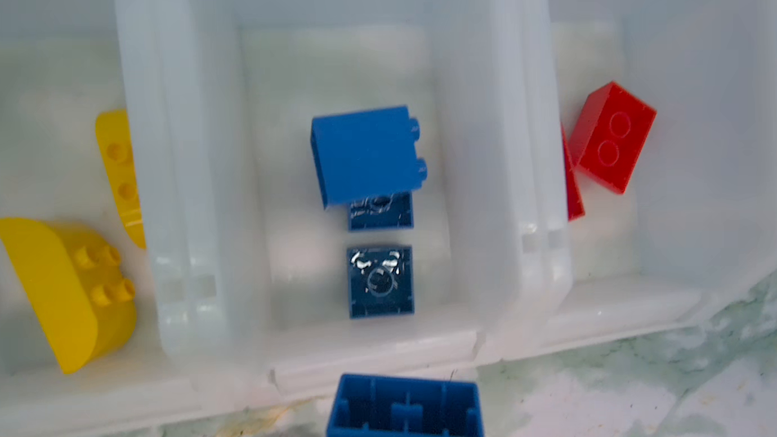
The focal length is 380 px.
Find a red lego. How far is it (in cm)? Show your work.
Position in the image: (612, 128)
Opposite edges: (592, 176), (628, 92)
Span in the image = √((628 - 592)² + (176 - 92)²) = 91 px
True span ≈ 4.6 cm
Distance = focal length · true span / span in the image = 380 · 4.6 / 91 = 19.2 cm
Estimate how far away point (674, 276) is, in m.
0.212
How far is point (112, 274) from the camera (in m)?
0.173
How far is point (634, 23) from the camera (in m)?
0.220
